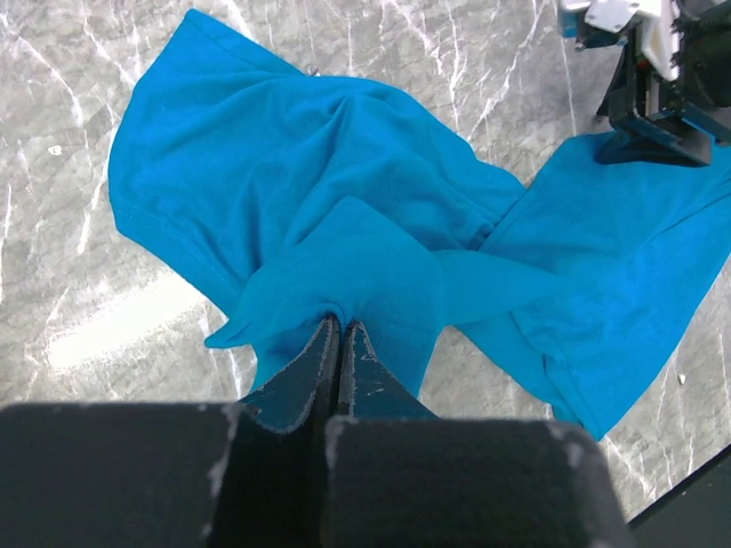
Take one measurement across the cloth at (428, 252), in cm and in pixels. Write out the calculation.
Physical size ≈ 45.1 cm
Opposite edges: (110, 169), (689, 320)
Apparent size = √((689 − 110)² + (320 − 169)²) = 598 px
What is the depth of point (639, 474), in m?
0.359
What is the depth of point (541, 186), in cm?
34.8
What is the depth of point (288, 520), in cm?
5.9
